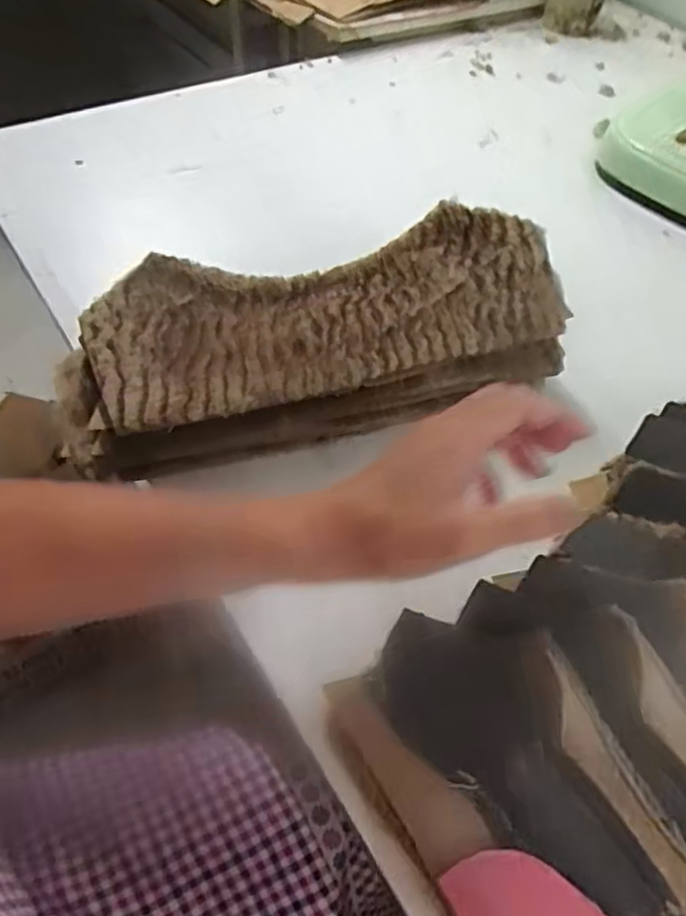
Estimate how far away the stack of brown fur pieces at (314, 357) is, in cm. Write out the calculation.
Edges: (56, 385), (559, 280)
Physical size ≈ 37.0 cm
Size in pixels = √((559 - 56)² + (385 - 280)²) = 514 px
Focal length ≈ 690 px
Distance = focal length × physical size / size in pixels = 690 × 37.0 / 514 = 49.7 cm
